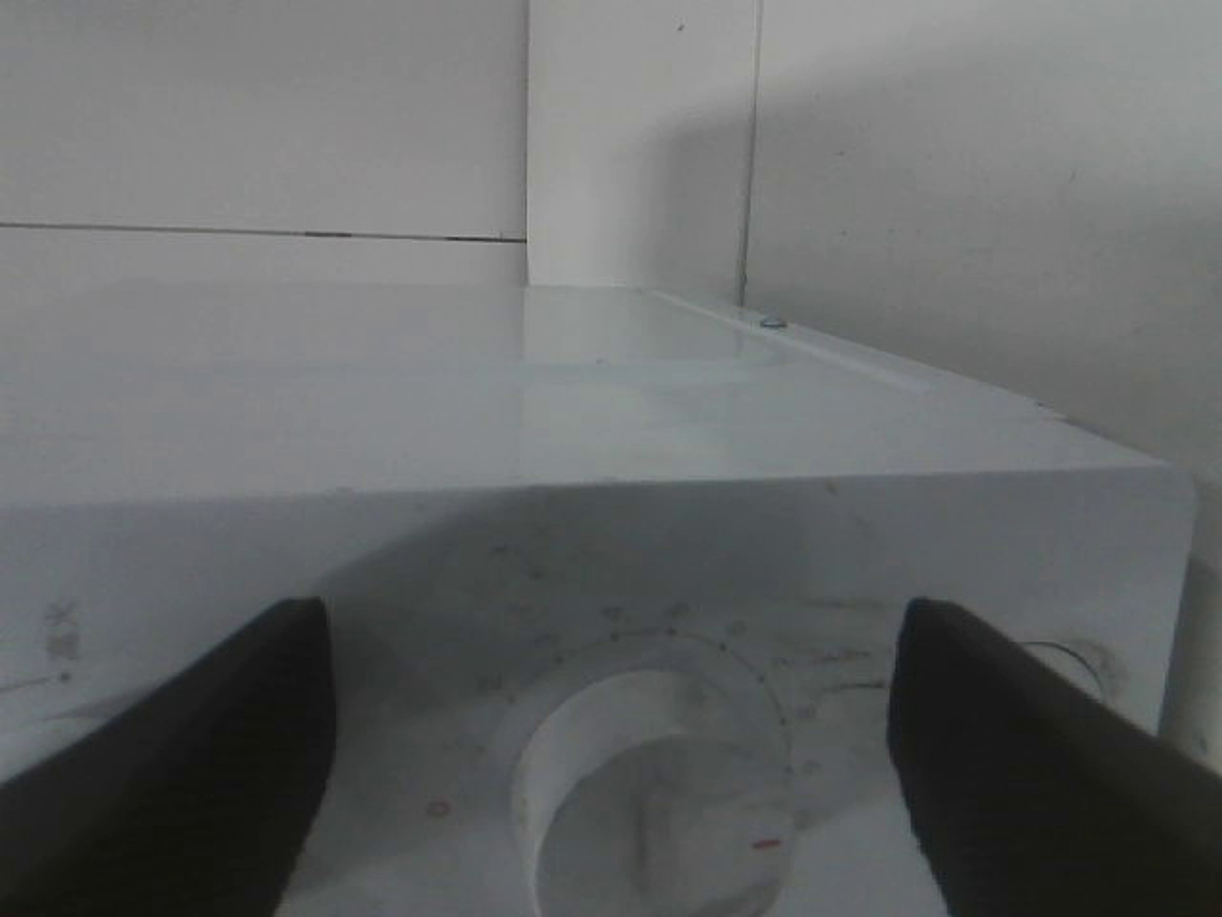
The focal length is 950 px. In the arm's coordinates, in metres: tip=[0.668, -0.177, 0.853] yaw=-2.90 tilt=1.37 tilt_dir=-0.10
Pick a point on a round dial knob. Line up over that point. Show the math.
Round dial knob: at (659, 793)
Where the gripper would land: right of the picture
Error right in the picture ≈ -0.002 m
Error up in the picture ≈ -0.017 m
Picture right, in the arm's axes = (cos(yaw), sin(yaw)) = (cos(-2.90), sin(-2.90)) = (-0.971, -0.239)
Picture up, in the arm's axes = (-sin(yaw), cos(yaw)) = (0.239, -0.971)
Move = error right × picture right + error up × picture up = -0.002 × (-0.971, -0.239) + (-0.017) × (0.239, -0.971) = (-0.002, 0.017) m
New position = tip + move = (0.668, -0.177) + (-0.002, 0.017) = (0.666, -0.160) m
Distance to move = √((-0.002)² + 0.017²) = 0.017 m
Lined up to begin with (within 0.02 m)? 0.017 < 0.02, so yes
